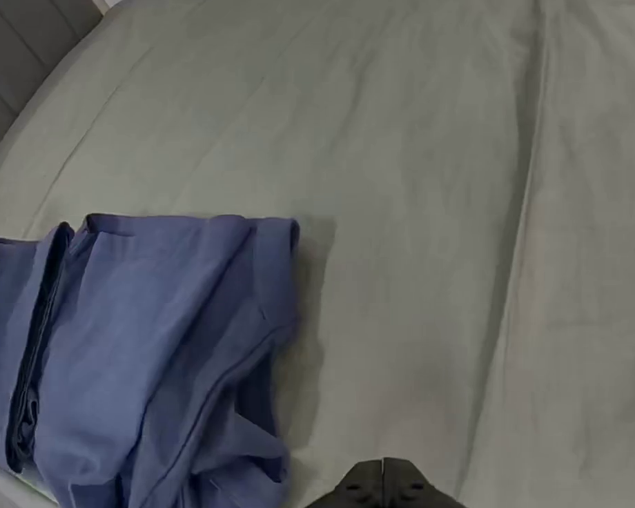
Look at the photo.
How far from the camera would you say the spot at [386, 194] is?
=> 206 mm.
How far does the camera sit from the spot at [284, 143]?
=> 258 mm.
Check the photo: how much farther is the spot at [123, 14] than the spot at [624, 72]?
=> 604 mm.
